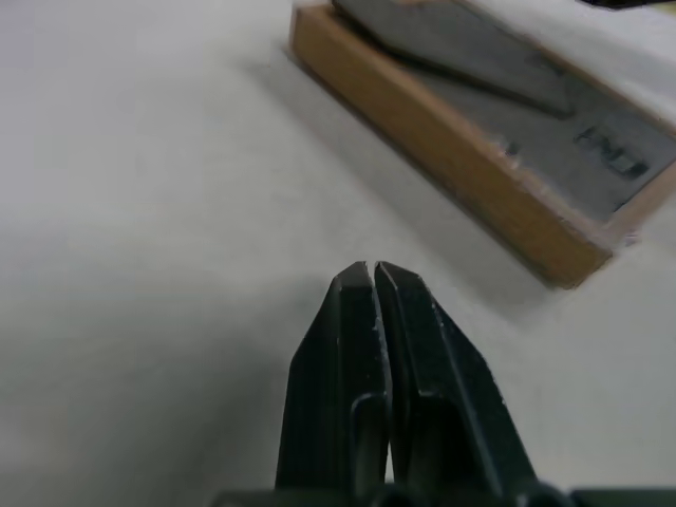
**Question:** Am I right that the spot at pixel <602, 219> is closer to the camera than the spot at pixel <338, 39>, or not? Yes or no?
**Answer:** yes

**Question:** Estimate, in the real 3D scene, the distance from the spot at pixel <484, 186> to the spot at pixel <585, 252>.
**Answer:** 0.036 m

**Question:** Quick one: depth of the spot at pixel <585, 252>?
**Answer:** 0.120 m

